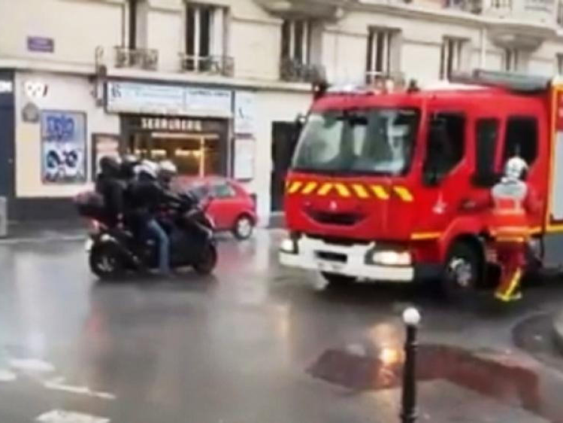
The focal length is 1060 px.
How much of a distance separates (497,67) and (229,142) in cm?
1152

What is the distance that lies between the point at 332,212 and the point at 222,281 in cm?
257

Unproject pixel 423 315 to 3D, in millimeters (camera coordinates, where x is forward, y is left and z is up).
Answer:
(12437, -1669, -1224)

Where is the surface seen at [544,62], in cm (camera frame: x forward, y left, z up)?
(3774, -937, 529)

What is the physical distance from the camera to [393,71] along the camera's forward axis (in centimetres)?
3256

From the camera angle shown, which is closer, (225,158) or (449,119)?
(449,119)

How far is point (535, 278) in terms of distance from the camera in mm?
16129

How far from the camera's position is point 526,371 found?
9496 millimetres

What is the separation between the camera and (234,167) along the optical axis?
2946cm

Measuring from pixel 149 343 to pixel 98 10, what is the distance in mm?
17413

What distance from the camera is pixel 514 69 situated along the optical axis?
1445 inches

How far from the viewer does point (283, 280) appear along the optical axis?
15376 millimetres

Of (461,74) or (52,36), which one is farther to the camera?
(52,36)

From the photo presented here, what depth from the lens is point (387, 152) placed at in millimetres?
13192

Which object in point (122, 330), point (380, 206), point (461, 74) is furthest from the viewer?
point (461, 74)

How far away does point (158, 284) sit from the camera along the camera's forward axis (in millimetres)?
14688

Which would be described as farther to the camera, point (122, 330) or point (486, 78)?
point (486, 78)

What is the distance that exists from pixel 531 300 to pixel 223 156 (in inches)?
646

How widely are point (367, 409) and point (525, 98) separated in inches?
302

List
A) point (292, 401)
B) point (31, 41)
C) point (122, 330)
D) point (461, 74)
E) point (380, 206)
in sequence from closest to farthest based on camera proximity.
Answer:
point (292, 401), point (122, 330), point (380, 206), point (461, 74), point (31, 41)

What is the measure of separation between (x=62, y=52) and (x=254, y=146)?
21.9 feet

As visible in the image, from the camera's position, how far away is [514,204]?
1325 cm

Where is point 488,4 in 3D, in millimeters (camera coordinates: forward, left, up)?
(35188, -6869, 6857)
